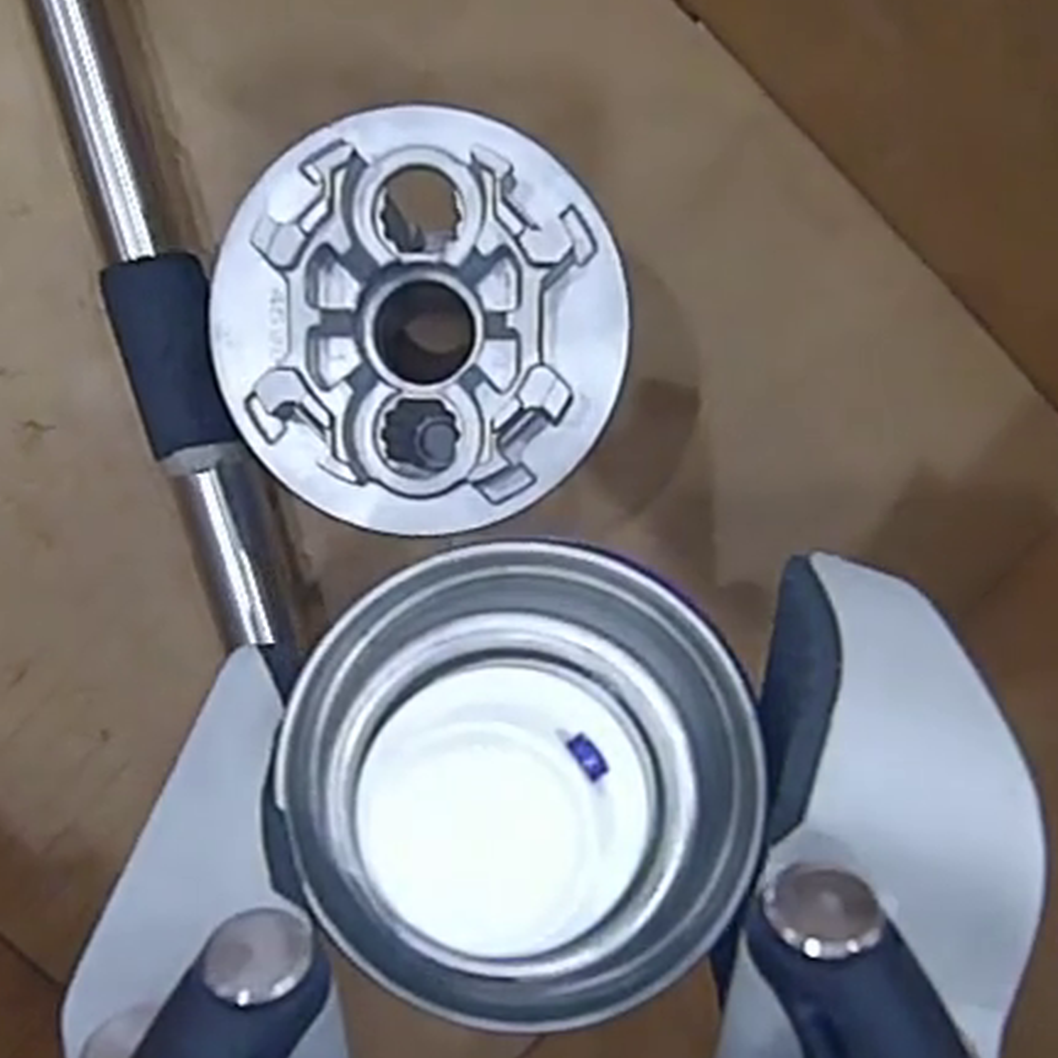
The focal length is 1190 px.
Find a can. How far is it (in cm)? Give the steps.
Position in the image: (516, 769)
Edge pixels: (284, 833), (760, 737)
Size in the image = sqrt((760 - 284)**2 + (833 - 737)**2) = 486 px
True size ~ 3.8 cm
Distance from the camera = focal length * true size / size in the image = 1190 * 3.8 / 486 = 9.3 cm
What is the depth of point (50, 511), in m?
0.222
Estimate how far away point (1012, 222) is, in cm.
18.4
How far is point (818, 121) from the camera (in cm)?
20.9
